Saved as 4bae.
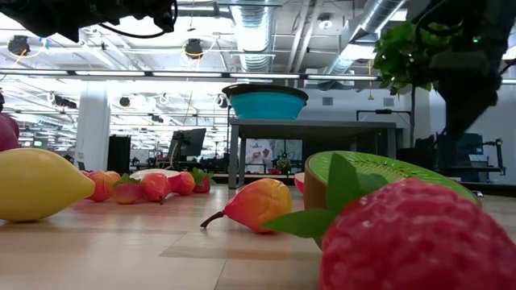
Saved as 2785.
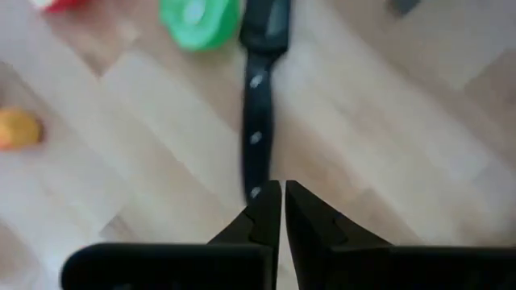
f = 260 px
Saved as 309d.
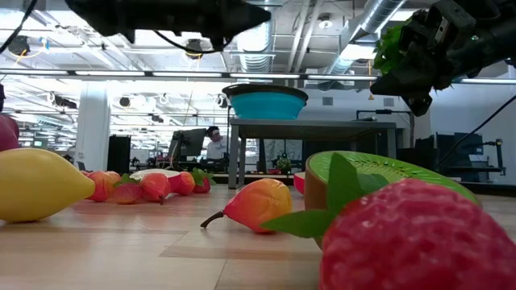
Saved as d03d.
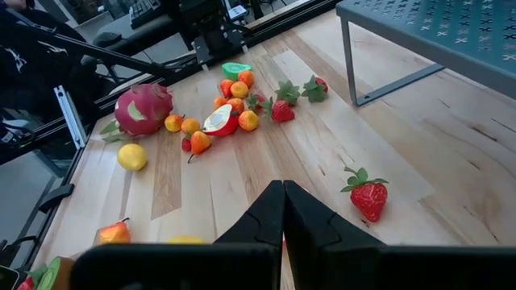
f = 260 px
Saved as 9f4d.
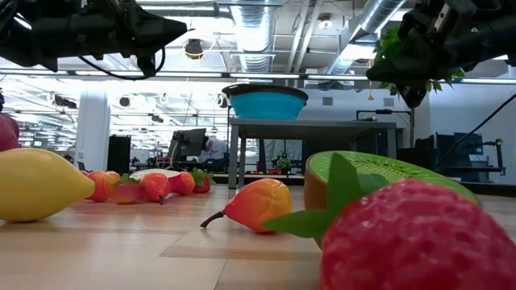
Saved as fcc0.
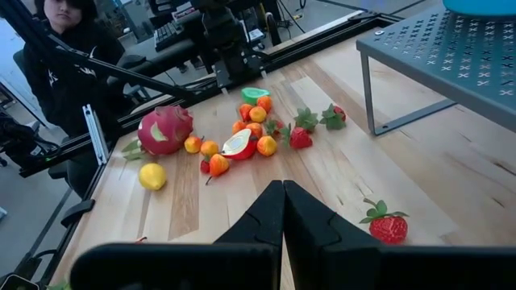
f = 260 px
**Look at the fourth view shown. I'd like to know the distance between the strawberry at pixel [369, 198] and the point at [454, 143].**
It comes to 12cm.

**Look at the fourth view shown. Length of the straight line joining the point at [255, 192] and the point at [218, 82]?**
Roughly 32cm.

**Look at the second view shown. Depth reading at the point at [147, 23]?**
It's 19cm away.

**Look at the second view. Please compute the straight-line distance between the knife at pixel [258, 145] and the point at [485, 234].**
Approximately 17cm.

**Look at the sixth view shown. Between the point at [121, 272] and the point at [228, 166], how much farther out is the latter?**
By about 39cm.

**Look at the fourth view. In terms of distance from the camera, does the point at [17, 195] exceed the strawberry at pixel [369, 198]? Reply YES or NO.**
YES

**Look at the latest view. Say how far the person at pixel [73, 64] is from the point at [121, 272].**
Approximately 70cm.

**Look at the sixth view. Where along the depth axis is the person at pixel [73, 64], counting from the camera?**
58cm or so.

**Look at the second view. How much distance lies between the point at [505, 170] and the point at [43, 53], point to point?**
Best guess: 34cm.

